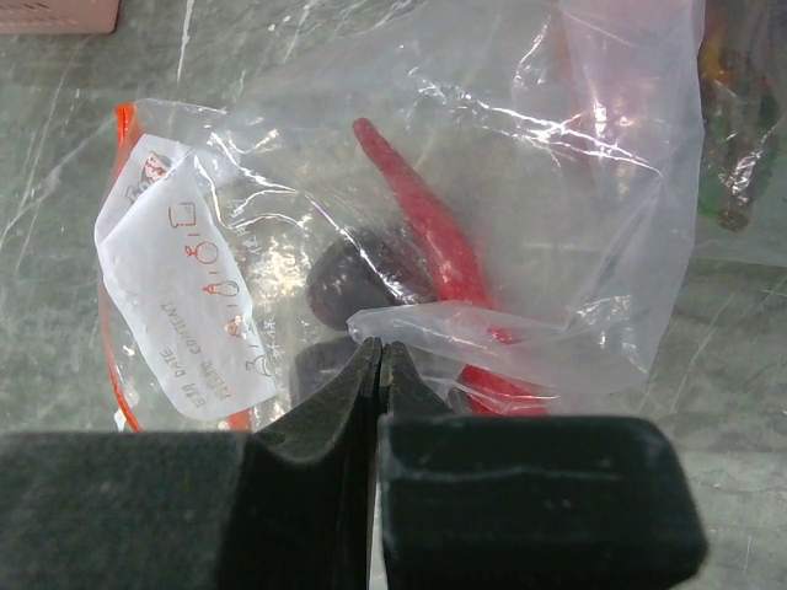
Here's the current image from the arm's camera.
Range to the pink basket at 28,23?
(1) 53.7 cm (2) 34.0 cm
2
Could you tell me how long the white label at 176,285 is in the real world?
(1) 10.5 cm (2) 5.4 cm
1
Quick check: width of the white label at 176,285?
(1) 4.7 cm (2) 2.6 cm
1
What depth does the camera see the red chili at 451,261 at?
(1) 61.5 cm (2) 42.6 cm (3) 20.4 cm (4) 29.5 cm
3
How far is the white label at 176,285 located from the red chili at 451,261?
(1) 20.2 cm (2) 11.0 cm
2
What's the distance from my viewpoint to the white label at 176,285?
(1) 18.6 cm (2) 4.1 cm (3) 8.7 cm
1
